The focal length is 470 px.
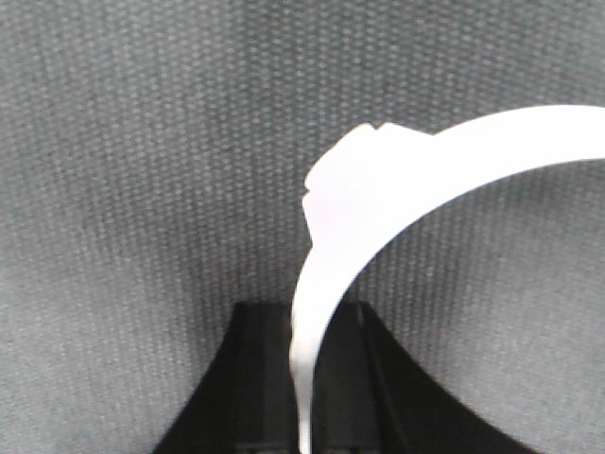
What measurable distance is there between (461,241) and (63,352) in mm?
115

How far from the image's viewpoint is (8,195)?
0.391ft

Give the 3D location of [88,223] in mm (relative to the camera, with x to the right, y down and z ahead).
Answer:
(-55, 3, 120)

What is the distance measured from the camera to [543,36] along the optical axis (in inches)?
3.92

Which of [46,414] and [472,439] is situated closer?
[472,439]

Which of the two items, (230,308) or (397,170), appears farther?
(230,308)

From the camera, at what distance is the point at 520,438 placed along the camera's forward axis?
136 mm

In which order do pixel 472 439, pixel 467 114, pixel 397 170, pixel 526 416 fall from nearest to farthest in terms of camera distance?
1. pixel 472 439
2. pixel 397 170
3. pixel 467 114
4. pixel 526 416

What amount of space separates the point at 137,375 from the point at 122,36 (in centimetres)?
9.3

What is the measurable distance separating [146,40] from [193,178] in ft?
0.107

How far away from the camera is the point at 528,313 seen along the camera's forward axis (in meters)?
0.123

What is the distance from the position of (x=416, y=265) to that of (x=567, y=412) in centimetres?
6.4

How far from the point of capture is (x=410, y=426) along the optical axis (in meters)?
0.068

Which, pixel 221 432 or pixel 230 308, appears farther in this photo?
pixel 230 308

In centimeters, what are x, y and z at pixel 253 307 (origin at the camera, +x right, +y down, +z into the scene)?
(-1.1, 2.2, 10.7)

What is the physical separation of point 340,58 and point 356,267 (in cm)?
4.6

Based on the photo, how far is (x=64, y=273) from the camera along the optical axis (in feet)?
0.413

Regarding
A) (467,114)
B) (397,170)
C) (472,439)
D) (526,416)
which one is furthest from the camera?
(526,416)

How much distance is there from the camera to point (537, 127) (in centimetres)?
8.9

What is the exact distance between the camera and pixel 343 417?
3.23 inches

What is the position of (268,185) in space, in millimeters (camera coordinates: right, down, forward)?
(-8, -6, 115)

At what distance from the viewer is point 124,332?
13.1 centimetres

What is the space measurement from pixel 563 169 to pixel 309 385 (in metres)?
0.076
